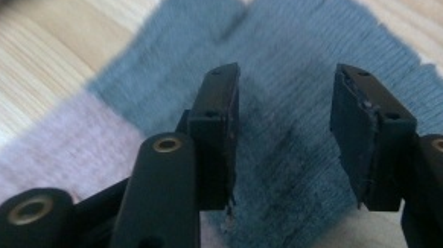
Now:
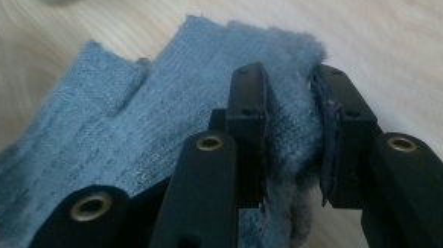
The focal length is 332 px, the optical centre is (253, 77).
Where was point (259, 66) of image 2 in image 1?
moved
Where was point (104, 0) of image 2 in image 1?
out of view
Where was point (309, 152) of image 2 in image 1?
moved
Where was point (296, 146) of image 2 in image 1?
moved
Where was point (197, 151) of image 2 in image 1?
on the gripper
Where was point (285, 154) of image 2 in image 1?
moved
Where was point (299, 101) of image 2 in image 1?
moved
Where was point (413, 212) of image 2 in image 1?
on the gripper
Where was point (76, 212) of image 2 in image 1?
on the gripper
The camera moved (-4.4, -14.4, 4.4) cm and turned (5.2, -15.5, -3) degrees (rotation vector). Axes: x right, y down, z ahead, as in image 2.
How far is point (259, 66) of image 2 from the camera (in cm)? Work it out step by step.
In image 1: it moved, so can't triangulate
Depth by eye ≈ 9.9 cm
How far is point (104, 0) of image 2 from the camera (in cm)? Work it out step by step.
In image 1: out of view, so can't triangulate
Depth by eye ≈ 23.8 cm
